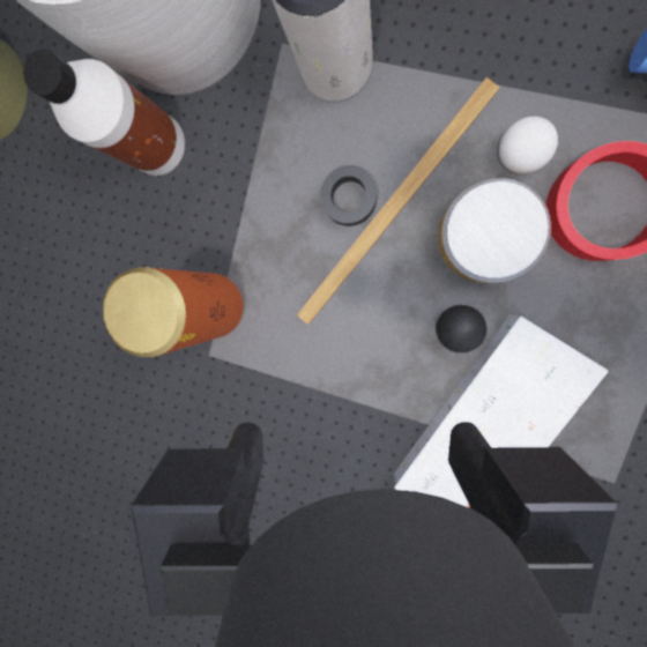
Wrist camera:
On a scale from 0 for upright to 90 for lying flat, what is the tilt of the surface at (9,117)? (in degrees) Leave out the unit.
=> 0
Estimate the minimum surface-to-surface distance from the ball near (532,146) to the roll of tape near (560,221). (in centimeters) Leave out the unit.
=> 1.7
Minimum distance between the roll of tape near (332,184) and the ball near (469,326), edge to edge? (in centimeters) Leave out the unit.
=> 11.0
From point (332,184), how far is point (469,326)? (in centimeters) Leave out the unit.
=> 17.4
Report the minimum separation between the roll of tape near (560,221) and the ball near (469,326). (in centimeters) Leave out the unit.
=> 9.1
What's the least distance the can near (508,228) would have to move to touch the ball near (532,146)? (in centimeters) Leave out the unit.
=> 1.0
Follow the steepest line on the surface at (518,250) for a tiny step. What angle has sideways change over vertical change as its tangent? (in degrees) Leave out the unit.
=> 90
